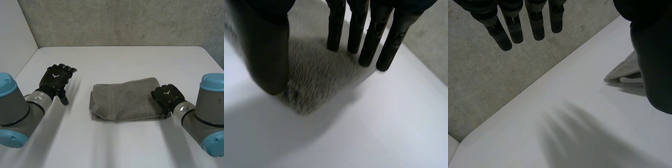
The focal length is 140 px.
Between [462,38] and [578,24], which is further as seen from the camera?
[578,24]

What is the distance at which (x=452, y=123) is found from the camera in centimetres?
56.0

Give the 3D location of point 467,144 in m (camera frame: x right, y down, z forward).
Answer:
(-0.339, 0.214, 0.495)

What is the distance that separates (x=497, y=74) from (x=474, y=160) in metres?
0.35

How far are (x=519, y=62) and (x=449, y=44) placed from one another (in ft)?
0.87

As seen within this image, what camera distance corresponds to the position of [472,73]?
22.04 inches

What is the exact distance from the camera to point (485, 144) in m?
0.40

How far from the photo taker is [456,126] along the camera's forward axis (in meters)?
0.57

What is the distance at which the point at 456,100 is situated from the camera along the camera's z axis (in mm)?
553

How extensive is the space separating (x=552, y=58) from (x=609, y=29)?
323 mm

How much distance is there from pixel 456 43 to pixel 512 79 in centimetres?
24.9

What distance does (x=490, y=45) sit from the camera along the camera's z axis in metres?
0.57

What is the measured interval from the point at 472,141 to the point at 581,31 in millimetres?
683

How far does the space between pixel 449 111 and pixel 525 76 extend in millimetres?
332

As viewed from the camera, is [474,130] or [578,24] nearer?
[474,130]

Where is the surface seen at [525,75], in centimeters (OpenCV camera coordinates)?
(-16.2, -4.6, 64.6)

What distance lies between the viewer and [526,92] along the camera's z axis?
1.943ft

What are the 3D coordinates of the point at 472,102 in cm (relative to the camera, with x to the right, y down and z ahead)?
(-37.1, 7.4, 57.7)

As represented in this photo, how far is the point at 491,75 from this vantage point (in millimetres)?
589

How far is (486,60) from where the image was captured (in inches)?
22.50

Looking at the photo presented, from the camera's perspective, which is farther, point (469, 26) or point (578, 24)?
point (578, 24)
